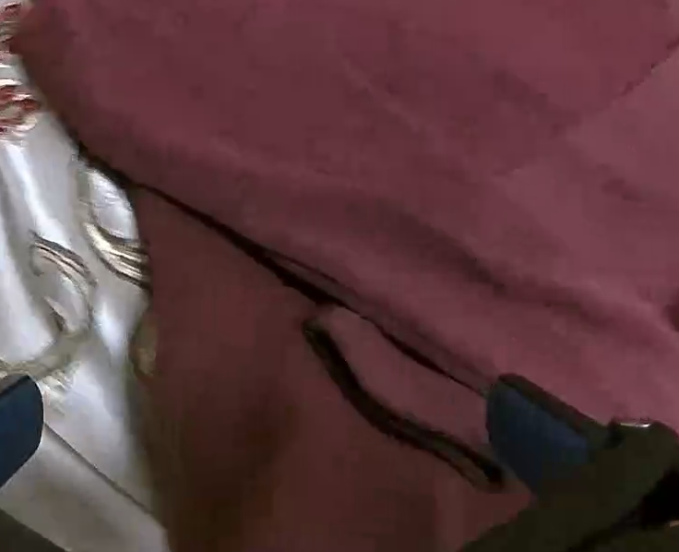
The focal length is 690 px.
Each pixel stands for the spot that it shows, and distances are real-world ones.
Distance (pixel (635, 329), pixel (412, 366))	0.105m.
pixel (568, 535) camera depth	0.072m.
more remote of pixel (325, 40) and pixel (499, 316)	Pixel (325, 40).
